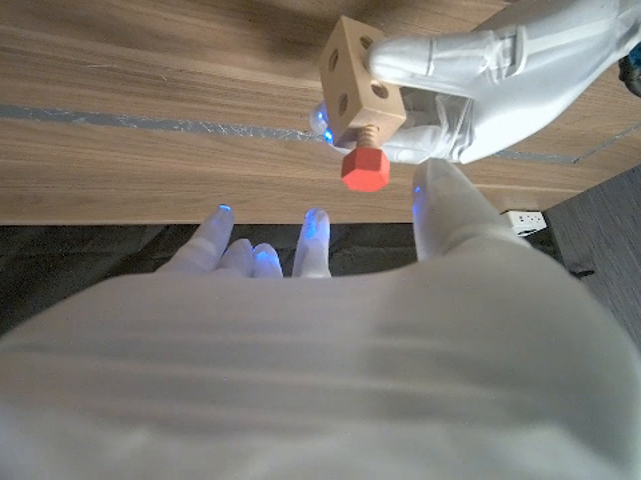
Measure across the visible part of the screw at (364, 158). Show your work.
Physical size: about 2.1 cm
Endpoints: (345, 158), (386, 158)
Size in the image = 386 - 345 = 41 px
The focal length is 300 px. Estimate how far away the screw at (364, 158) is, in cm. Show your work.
Depth = focal length * physical size / size in the image = 300 * 2.1 / 41 = 15.4 cm
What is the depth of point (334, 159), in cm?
46.5
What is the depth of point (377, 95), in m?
0.158
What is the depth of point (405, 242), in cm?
75.0
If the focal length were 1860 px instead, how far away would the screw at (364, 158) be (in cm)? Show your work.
Depth = focal length * physical size / size in the image = 1860 * 2.1 / 41 = 95.3 cm
